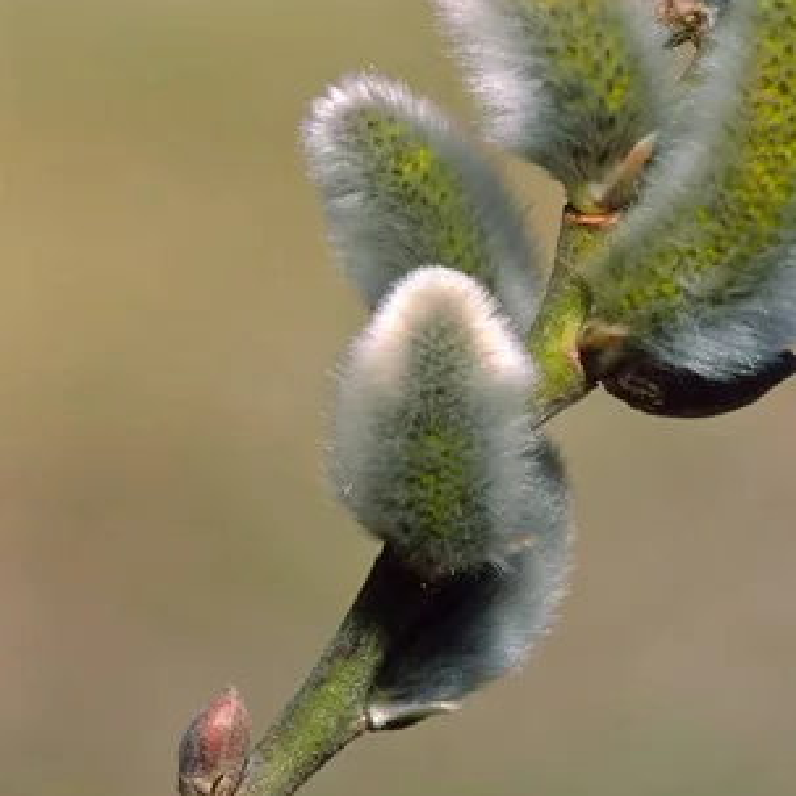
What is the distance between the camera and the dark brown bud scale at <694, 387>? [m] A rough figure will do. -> Its depth is about 0.24 meters.
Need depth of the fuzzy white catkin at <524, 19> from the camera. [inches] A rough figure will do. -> The fuzzy white catkin at <524, 19> sits about 10 inches away.
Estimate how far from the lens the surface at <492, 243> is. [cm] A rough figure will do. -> I'd estimate 25 centimeters.
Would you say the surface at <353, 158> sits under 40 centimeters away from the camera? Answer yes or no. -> Yes
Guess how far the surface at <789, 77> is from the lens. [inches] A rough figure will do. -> Somewhere near 9 inches.
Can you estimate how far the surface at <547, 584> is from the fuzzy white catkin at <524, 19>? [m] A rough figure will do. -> That's roughly 0.04 meters.
